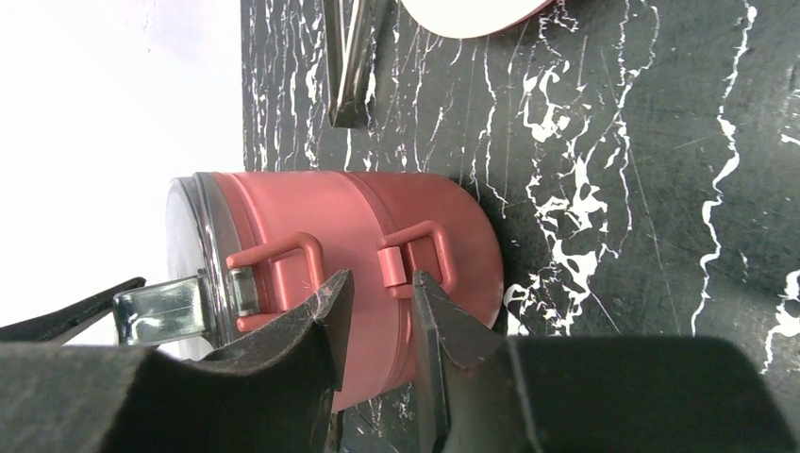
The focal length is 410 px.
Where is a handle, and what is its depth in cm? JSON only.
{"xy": [428, 228], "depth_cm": 20.9}
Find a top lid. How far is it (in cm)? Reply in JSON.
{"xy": [190, 307], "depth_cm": 16.7}
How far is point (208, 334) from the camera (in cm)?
16.9
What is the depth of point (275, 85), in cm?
56.0
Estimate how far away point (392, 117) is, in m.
0.358
